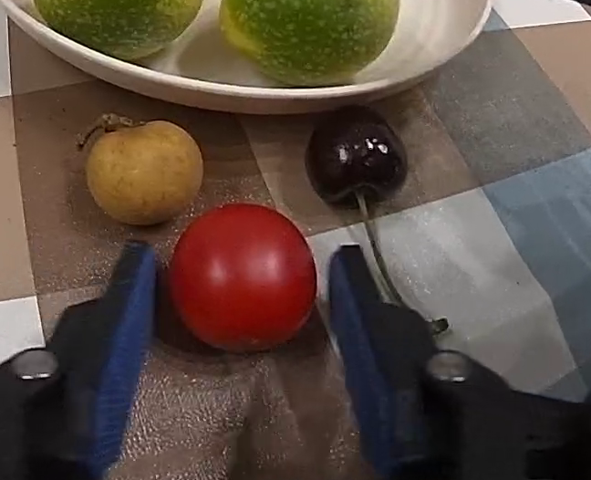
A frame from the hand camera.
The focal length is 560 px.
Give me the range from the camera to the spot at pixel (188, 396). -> about 121 mm
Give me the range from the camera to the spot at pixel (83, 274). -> about 128 mm
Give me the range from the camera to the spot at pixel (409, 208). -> about 159 mm
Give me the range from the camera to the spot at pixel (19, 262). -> about 125 mm
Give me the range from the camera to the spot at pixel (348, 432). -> about 126 mm
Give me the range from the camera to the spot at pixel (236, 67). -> about 164 mm
